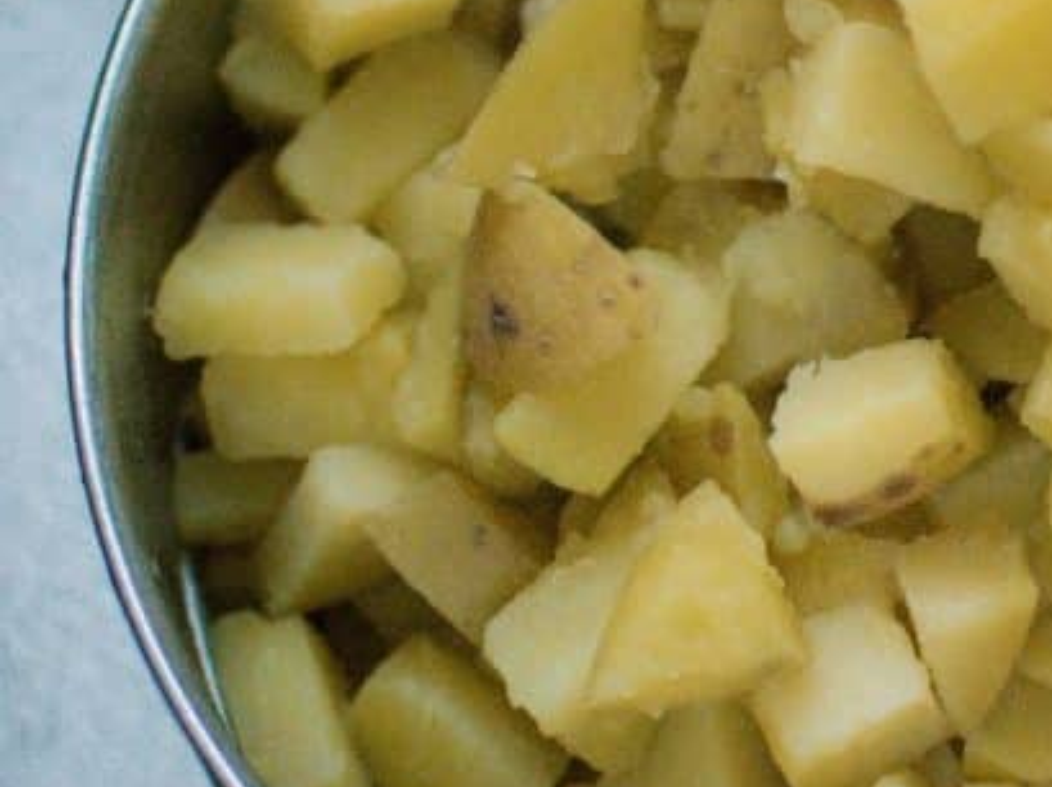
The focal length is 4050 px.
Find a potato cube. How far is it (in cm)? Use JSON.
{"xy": [1045, 1], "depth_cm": 53.3}
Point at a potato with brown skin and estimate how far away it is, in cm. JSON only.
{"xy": [544, 291], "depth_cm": 55.1}
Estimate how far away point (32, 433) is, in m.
0.656
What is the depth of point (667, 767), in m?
0.556
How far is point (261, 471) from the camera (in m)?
0.597
